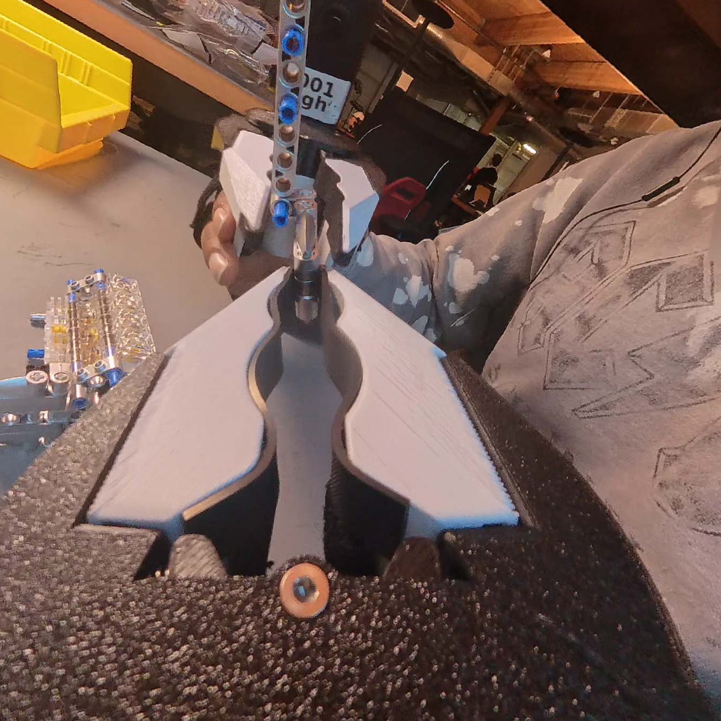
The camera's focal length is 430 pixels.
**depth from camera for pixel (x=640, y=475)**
About 0.252 meters.

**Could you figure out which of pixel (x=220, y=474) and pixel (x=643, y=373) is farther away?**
Pixel (x=643, y=373).

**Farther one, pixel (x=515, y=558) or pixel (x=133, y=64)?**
Pixel (x=133, y=64).

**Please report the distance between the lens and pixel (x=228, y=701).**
About 0.046 meters.

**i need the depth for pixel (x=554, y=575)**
About 0.064 meters.

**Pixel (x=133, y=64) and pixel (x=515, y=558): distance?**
About 0.742 meters.

